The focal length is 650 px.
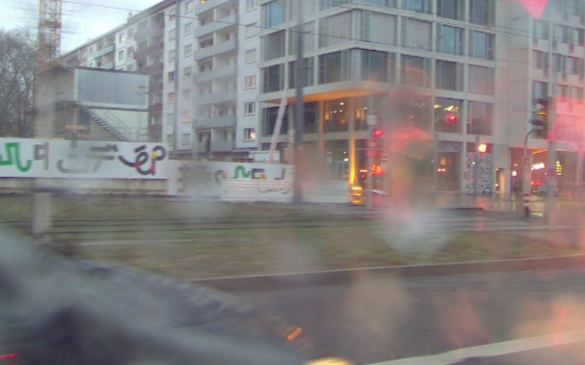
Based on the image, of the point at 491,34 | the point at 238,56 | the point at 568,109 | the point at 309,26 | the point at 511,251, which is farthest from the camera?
the point at 238,56

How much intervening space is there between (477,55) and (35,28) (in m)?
57.8

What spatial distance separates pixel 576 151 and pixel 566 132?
284 cm

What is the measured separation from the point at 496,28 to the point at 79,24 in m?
60.3

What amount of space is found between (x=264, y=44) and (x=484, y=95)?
21.2 meters

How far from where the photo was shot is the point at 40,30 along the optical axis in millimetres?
9299

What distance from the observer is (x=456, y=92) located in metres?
61.8

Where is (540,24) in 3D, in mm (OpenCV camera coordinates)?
(23676, -14858, 66114)

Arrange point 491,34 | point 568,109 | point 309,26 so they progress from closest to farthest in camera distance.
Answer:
point 309,26 < point 491,34 < point 568,109

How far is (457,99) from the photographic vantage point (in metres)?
61.7

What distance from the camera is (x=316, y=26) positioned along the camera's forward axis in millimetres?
57489

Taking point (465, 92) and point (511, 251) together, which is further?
point (465, 92)

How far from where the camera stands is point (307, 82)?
191 ft

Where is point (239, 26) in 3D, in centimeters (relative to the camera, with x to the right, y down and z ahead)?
(-635, -1784, 7628)

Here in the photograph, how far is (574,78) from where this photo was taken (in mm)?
68065

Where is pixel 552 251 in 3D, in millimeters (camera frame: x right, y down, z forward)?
(4283, 1102, 11583)

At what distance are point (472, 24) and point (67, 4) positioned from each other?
5773cm

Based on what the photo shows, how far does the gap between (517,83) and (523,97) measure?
1.39 m

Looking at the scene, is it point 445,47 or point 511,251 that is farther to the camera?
point 445,47

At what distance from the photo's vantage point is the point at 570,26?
67524mm

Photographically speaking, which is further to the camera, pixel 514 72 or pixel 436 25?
pixel 514 72

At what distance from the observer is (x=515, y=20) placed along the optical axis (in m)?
64.2

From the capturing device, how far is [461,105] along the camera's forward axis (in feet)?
202
